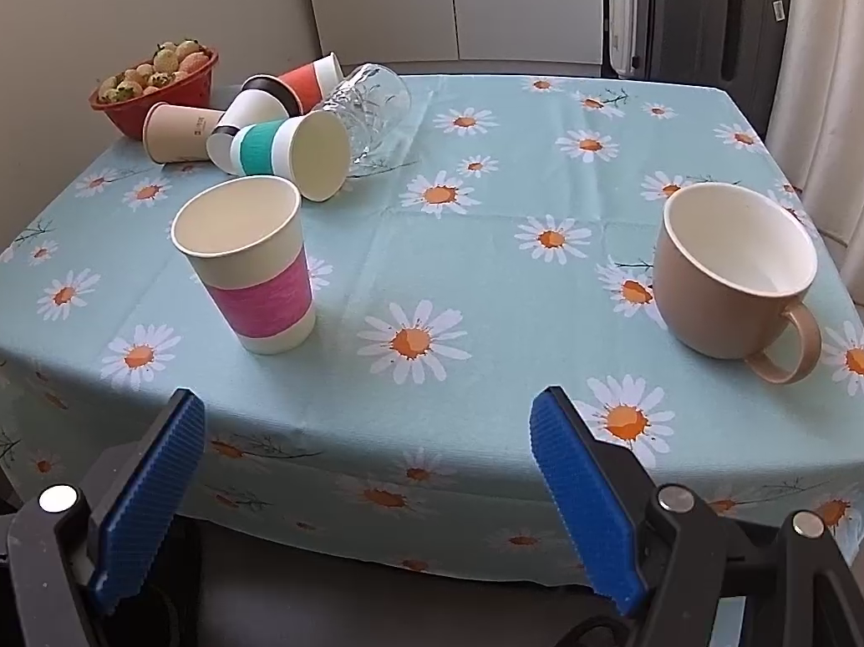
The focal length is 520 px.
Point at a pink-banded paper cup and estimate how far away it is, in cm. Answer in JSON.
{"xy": [251, 255], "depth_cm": 25.6}
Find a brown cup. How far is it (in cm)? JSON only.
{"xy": [734, 263], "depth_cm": 27.1}
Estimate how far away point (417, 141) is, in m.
0.50
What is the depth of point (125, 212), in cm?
48.8
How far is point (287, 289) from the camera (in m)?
0.29
